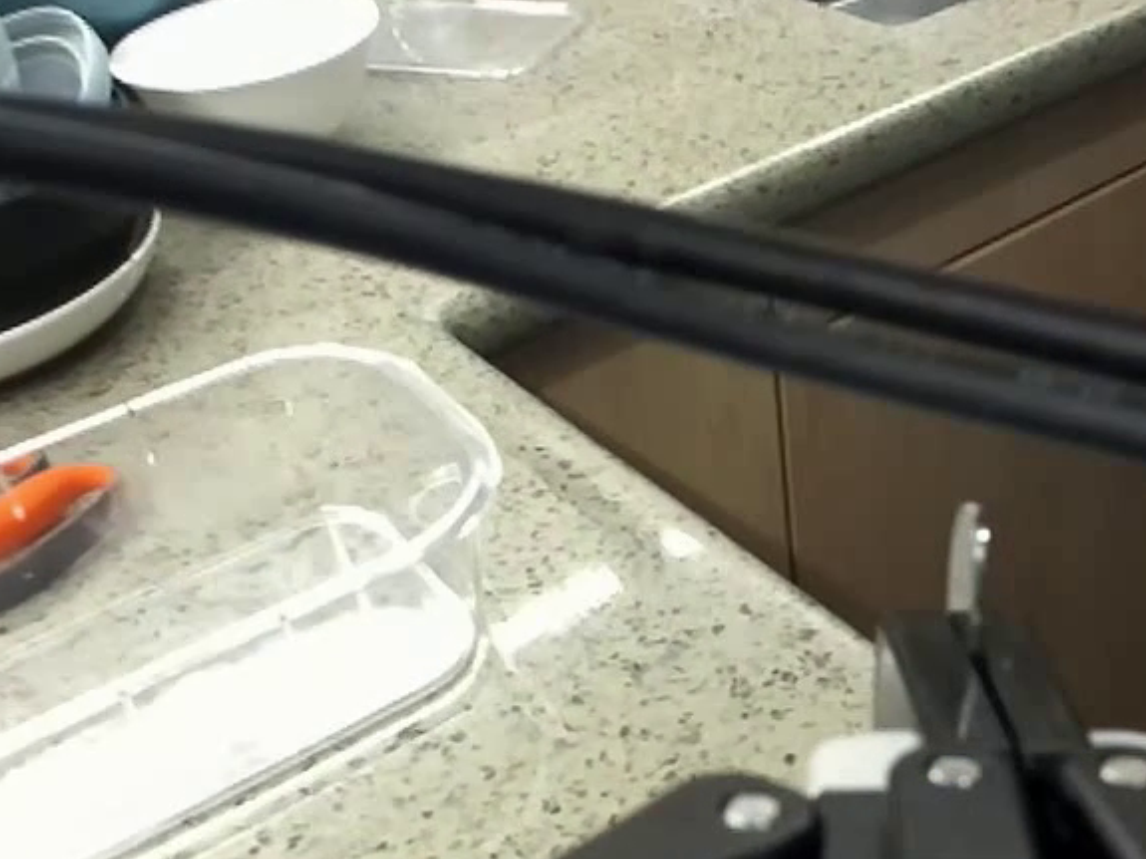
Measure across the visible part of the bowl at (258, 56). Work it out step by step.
Real size ≈ 11.8 cm
Opposite edges: (131, 37), (366, 66)
Size in pixels = sqrt((366 - 131)^2 + (66 - 37)^2) = 237 px
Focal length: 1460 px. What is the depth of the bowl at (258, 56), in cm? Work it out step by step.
Depth = focal length * real size / size in pixels = 1460 * 11.8 / 237 = 72.7 cm
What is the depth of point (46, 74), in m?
0.581
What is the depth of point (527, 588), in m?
0.452
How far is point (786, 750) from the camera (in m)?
0.390
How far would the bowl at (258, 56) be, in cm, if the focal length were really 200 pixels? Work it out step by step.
Depth = focal length * real size / size in pixels = 200 * 11.8 / 237 = 10.0 cm
